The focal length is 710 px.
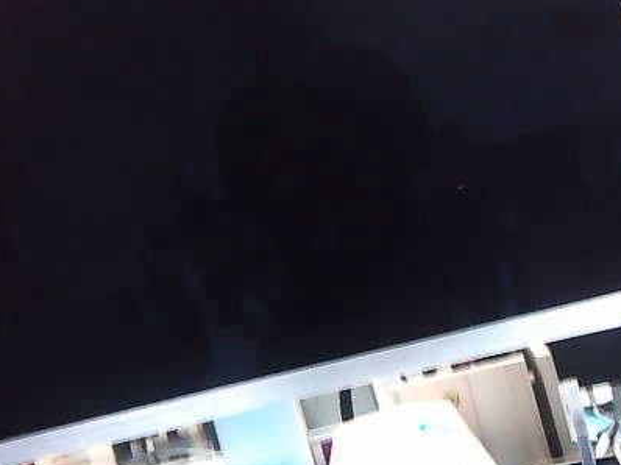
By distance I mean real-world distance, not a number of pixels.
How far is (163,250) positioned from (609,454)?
0.38 m

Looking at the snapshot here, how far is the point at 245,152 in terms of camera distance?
47.9 centimetres

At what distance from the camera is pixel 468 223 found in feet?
1.46

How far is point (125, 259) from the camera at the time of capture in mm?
502

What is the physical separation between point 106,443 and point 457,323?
0.26 m

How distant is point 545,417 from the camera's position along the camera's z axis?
0.59 metres

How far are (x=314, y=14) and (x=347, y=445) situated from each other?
312mm

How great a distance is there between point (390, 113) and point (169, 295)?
7.70 inches

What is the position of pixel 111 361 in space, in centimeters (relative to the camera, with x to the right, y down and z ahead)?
(-14.0, 9.1, 50.7)

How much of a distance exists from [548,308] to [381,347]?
10.9 cm

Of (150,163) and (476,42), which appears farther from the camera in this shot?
(150,163)

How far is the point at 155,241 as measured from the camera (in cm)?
49.6

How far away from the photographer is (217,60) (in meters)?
0.48

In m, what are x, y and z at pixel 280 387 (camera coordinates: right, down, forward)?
(-0.021, 0.105, 0.479)

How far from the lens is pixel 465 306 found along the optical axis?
447mm

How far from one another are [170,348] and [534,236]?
256mm

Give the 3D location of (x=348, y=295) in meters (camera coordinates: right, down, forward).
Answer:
(0.025, 0.042, 0.465)

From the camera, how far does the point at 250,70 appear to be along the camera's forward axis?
0.48 metres

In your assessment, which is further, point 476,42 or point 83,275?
point 83,275

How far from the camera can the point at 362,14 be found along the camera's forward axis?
1.501 ft
